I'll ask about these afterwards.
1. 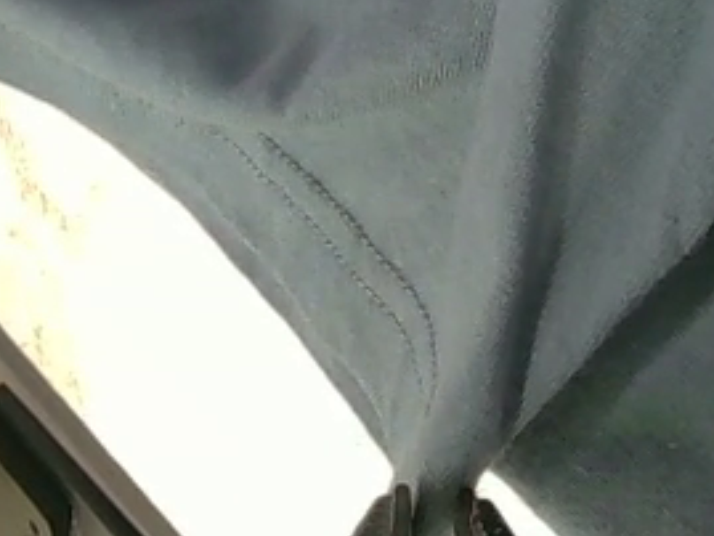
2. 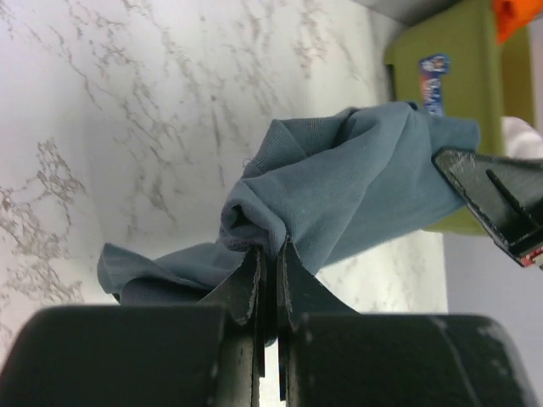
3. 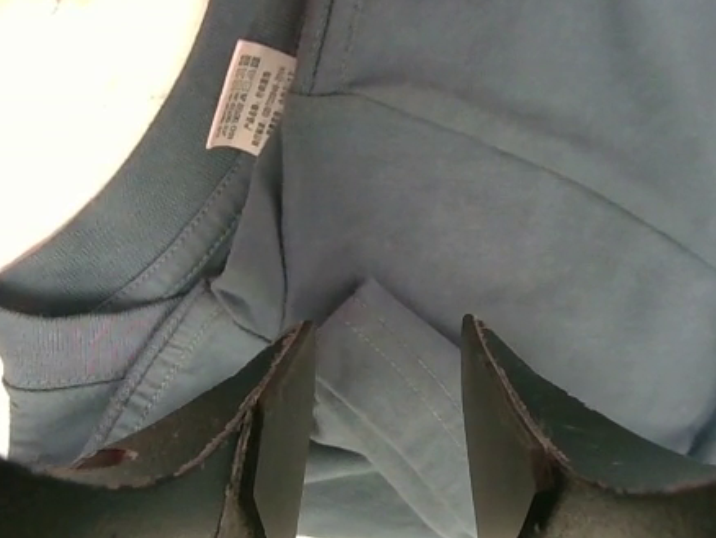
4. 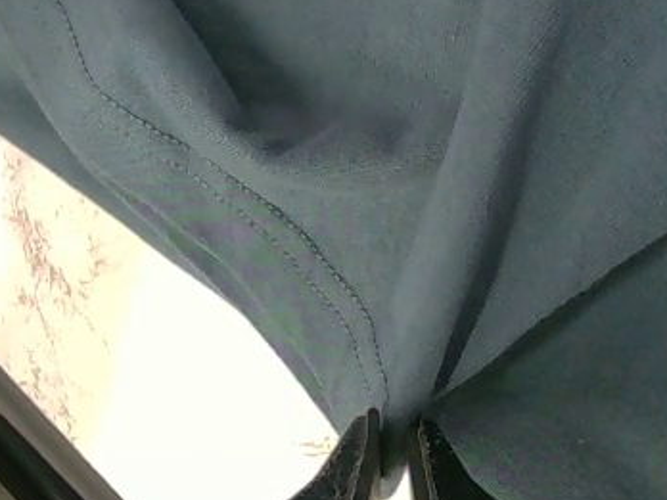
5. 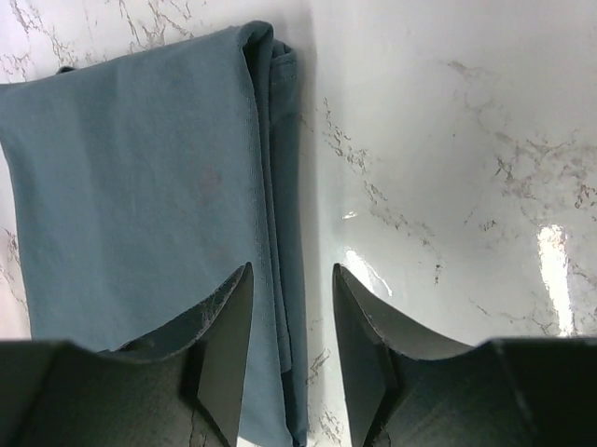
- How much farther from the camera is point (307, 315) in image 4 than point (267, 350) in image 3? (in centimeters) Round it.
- 5 cm
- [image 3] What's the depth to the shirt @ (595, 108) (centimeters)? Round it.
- Approx. 18 cm
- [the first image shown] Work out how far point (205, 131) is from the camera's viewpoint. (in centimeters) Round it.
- Approx. 19 cm
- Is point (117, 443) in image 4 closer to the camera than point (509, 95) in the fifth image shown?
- Nope
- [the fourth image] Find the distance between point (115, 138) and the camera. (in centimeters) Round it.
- Approx. 18 cm
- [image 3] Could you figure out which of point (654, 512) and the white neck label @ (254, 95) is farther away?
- The white neck label @ (254, 95)
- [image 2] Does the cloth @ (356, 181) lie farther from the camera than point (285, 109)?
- Nope
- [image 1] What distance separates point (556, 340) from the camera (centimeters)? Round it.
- Approx. 13 cm
